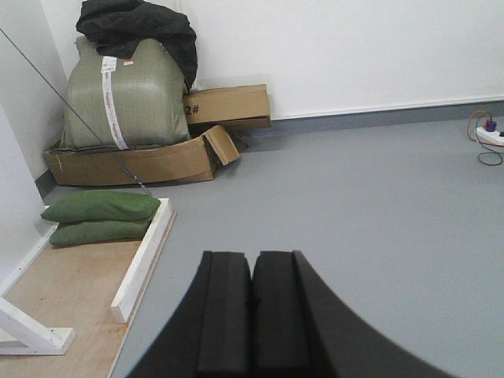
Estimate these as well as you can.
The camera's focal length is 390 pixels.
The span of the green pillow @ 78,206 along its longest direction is 45.4 centimetres.
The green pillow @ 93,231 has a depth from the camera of 165.0 centimetres.
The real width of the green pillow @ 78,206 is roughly 12.8 centimetres.
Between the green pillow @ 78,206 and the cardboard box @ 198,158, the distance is 62.7 centimetres.
